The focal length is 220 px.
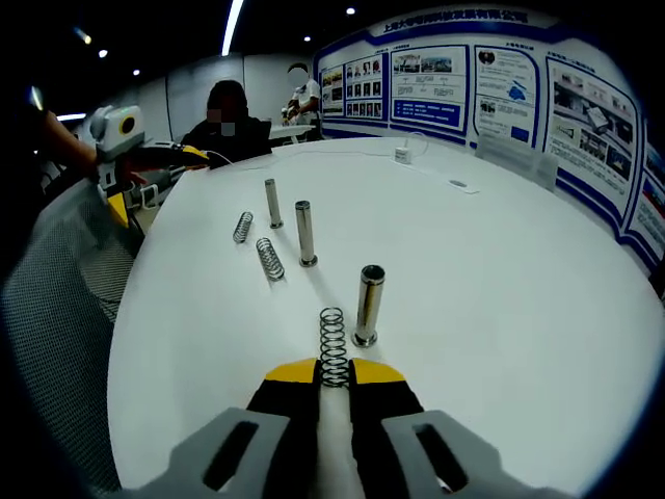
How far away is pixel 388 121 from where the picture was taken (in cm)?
255.5

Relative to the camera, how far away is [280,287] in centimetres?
17.4

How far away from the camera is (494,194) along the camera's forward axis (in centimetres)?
36.9

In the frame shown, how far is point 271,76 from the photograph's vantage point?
3.309m

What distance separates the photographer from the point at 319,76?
3454 mm

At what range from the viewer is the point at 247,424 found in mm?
47

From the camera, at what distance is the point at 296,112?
2203 millimetres

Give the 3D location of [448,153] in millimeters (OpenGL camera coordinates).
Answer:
(461, 431, -745)

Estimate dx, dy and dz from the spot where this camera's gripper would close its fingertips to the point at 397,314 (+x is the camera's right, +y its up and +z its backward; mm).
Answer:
(40, 21, -24)

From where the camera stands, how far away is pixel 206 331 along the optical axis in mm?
136

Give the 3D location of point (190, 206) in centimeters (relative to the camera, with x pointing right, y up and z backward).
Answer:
(-27.4, 9.7, -33.8)

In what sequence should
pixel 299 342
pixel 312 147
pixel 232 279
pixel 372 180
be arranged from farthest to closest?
pixel 312 147
pixel 372 180
pixel 232 279
pixel 299 342

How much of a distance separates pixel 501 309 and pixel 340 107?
4265 millimetres

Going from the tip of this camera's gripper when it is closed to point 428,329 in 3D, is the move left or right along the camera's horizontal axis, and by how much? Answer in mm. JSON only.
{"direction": "right", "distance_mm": 60}

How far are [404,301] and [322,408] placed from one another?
9.7 cm

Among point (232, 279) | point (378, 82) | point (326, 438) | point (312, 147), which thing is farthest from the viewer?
point (378, 82)

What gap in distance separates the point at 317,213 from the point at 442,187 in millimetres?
258

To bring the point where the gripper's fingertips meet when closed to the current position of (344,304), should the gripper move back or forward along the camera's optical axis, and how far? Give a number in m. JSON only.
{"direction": "forward", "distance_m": 0.034}

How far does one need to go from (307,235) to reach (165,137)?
4973 millimetres

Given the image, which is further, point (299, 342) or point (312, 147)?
point (312, 147)

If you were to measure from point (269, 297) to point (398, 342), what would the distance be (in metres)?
0.101

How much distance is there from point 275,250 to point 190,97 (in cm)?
495.1

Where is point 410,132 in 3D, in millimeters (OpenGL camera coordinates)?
(934, 1573, -2317)

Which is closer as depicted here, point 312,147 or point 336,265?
point 336,265

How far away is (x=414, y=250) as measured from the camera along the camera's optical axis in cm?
21.1

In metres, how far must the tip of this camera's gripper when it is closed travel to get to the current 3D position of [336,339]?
0.013

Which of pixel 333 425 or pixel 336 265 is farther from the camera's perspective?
pixel 336 265
